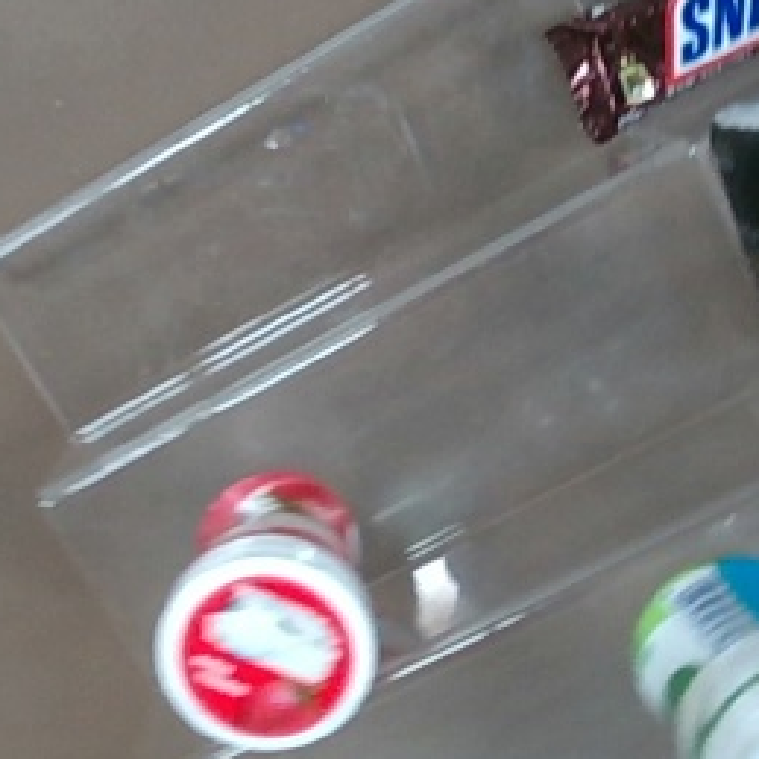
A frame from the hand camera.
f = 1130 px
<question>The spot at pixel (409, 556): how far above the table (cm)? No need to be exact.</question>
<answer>Approx. 8cm</answer>
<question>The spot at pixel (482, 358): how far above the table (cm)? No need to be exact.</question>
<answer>Approx. 8cm</answer>
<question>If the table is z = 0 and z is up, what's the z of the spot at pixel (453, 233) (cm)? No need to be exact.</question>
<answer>Approx. 0cm</answer>
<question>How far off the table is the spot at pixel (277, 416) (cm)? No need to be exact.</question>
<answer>Approx. 9cm</answer>
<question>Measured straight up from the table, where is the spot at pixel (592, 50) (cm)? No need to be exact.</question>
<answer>Approx. 3cm</answer>
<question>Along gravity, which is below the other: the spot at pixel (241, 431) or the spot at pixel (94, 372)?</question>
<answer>The spot at pixel (94, 372)</answer>
